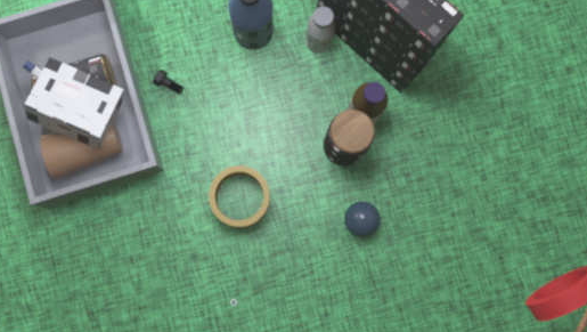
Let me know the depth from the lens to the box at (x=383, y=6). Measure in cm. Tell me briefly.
96.8 cm or so.
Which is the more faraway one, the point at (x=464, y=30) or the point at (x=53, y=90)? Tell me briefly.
It's the point at (x=464, y=30).
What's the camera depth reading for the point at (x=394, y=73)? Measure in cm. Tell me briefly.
115.6 cm from the camera.
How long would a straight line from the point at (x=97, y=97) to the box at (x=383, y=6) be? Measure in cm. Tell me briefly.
That's roughly 43.8 cm.
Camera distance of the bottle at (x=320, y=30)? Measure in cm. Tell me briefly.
The depth is 111.7 cm.
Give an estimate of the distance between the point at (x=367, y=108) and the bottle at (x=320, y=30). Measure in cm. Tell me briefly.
Best guess: 14.4 cm.
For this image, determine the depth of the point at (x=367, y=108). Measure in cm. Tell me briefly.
Close to 108.3 cm.
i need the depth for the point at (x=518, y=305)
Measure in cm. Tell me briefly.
It's 118.0 cm away.
